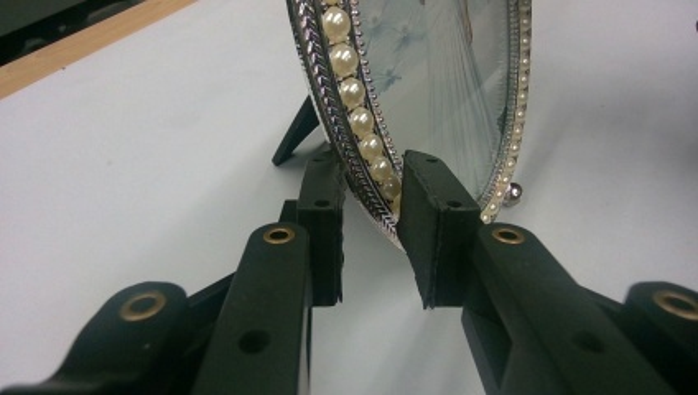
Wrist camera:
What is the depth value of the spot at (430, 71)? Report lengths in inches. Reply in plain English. The estimated depth of the spot at (430, 71) from the camera is 4.6 inches.
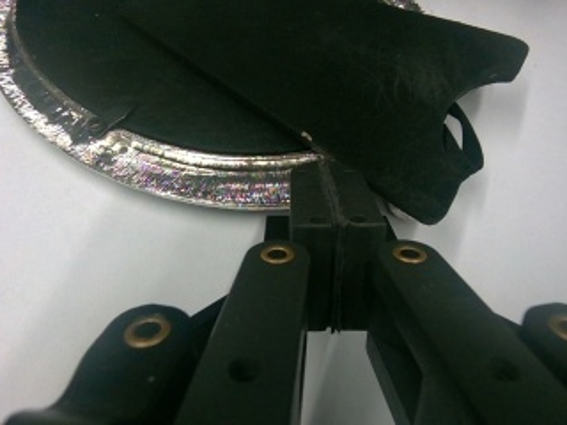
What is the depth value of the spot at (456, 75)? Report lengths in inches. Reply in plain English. The estimated depth of the spot at (456, 75) from the camera is 3.9 inches.
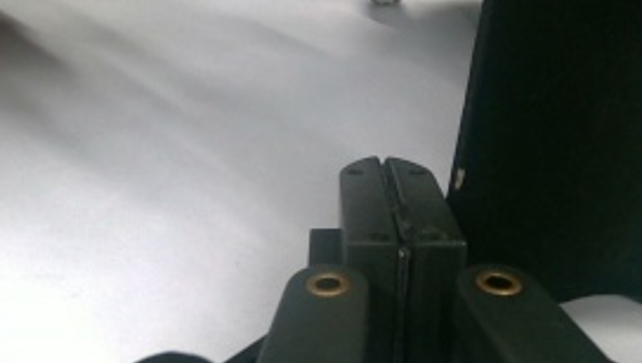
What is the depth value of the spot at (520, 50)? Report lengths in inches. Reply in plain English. The estimated depth of the spot at (520, 50) from the camera is 3.8 inches.
